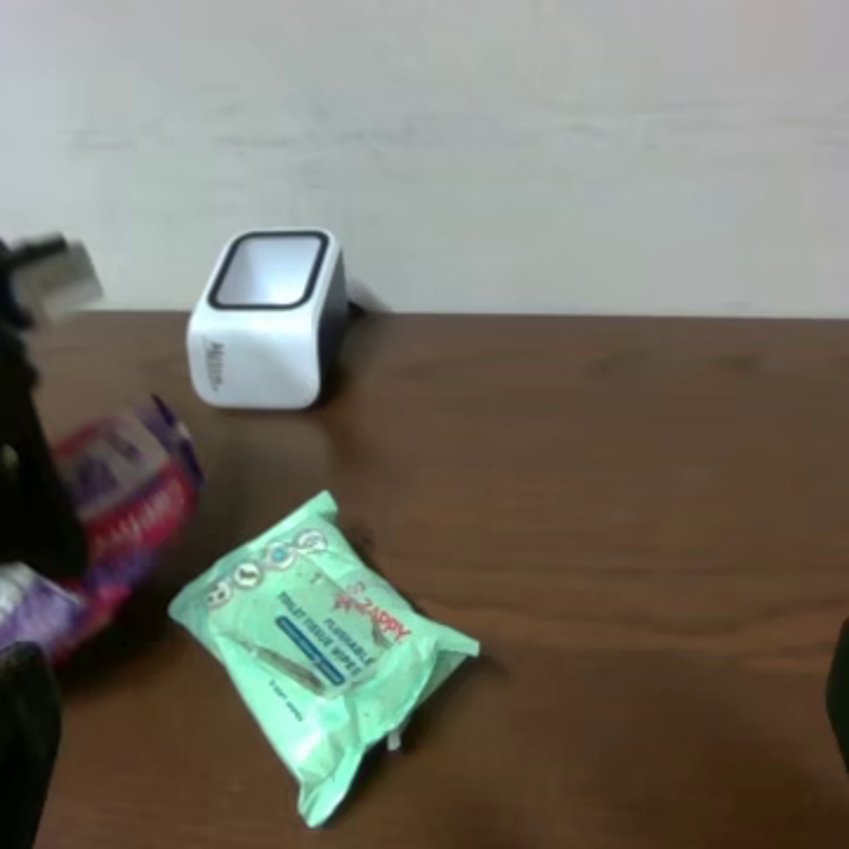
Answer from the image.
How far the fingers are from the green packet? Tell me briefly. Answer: Around 193 mm, I'd say.
